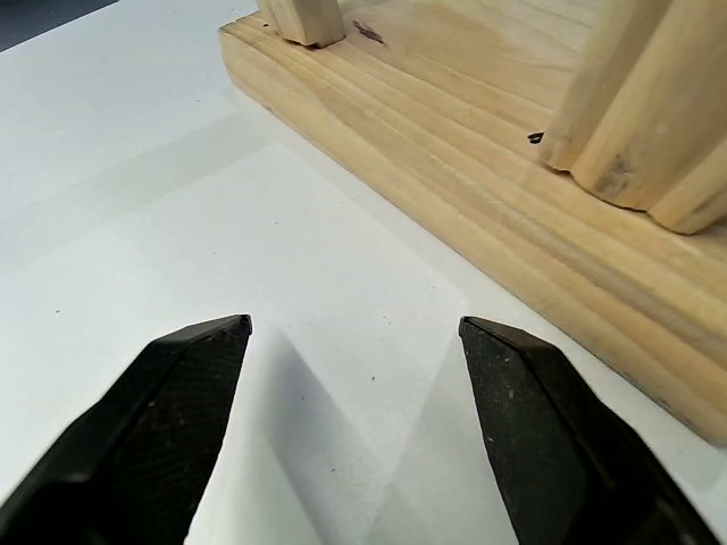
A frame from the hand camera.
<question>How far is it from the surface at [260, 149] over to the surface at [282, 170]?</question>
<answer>About 20 millimeters.</answer>
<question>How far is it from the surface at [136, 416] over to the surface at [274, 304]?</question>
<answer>About 70 millimeters.</answer>
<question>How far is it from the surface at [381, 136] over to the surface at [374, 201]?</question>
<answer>About 26 millimeters.</answer>
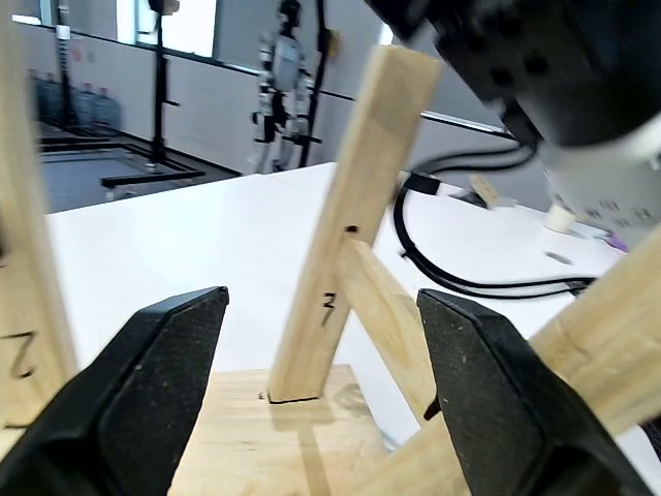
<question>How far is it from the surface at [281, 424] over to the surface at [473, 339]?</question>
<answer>About 168 millimeters.</answer>
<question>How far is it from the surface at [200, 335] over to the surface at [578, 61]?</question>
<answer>About 135 millimeters.</answer>
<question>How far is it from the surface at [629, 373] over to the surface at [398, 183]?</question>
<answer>About 124 millimeters.</answer>
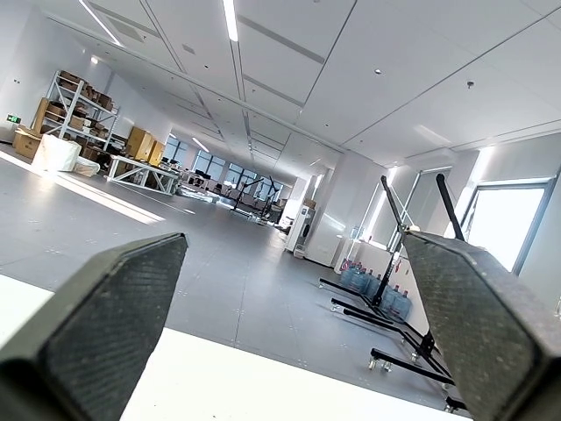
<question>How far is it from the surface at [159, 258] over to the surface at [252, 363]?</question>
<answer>About 345 millimeters.</answer>
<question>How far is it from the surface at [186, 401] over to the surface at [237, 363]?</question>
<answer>About 95 millimeters.</answer>
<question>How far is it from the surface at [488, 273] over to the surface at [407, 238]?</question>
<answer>About 35 millimeters.</answer>
